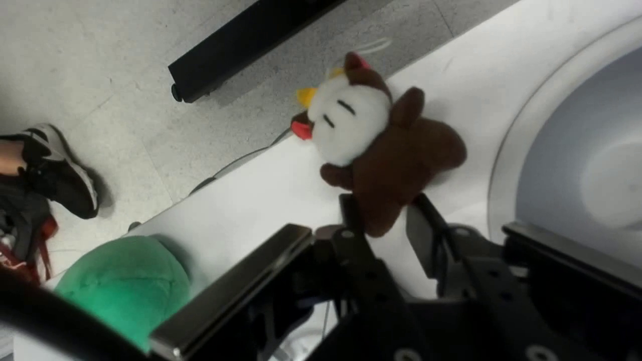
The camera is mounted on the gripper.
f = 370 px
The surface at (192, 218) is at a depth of twenty-two centimetres.
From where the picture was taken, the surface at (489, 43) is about eighteen centimetres away.
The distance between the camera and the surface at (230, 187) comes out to twenty-one centimetres.
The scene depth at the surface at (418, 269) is thirteen centimetres.
